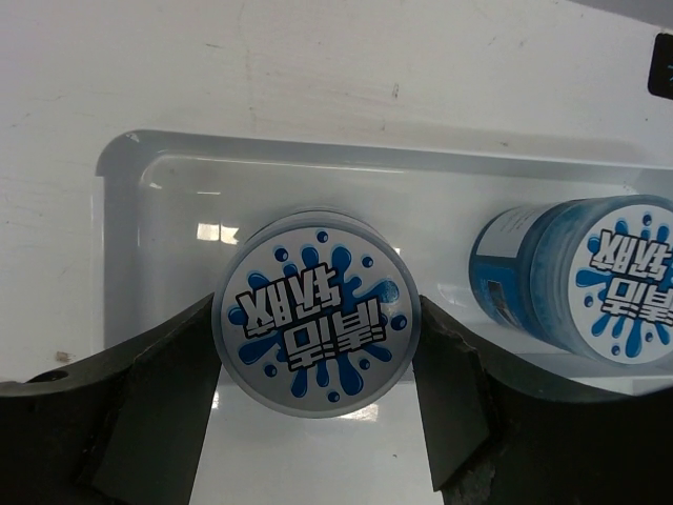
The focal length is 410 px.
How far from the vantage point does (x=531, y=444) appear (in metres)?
0.062

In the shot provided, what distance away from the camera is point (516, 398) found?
67mm

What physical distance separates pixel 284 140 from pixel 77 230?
105 millimetres

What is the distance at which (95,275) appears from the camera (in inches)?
7.24

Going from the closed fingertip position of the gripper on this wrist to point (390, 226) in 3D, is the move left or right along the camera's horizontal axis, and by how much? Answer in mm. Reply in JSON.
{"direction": "right", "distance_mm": 33}

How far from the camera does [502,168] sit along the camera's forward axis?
0.195 metres

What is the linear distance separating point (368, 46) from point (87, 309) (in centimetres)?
18.1

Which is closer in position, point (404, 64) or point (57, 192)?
point (57, 192)

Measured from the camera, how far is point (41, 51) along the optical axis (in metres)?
0.177

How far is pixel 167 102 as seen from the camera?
0.610 feet

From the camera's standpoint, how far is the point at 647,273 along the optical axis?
0.484ft

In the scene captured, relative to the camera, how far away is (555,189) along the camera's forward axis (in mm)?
214

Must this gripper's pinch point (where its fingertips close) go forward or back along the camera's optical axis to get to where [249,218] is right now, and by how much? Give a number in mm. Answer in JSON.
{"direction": "forward", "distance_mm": 42}

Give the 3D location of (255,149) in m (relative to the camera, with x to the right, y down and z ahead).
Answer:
(-0.035, -0.046, 0.174)

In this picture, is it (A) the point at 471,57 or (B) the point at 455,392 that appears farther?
(A) the point at 471,57

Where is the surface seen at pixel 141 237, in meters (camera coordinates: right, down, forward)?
(-0.088, -0.010, 0.185)

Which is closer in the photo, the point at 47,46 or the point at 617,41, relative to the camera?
the point at 47,46

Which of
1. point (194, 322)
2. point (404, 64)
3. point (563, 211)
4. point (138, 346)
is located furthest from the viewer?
point (404, 64)

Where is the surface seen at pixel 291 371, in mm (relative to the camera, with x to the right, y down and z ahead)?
(-13, 33, 121)

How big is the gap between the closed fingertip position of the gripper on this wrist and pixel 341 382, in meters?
0.035

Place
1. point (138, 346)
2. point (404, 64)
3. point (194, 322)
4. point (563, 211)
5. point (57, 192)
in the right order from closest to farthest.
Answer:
point (138, 346) < point (194, 322) < point (563, 211) < point (57, 192) < point (404, 64)

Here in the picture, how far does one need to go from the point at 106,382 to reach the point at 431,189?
16.9 cm

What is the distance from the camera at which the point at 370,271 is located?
121mm

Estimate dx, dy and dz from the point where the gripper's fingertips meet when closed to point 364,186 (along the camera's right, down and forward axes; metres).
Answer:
(0.020, -0.051, 0.050)

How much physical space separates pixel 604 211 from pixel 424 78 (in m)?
0.108

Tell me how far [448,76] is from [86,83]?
170 mm

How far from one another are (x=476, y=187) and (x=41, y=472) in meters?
0.199
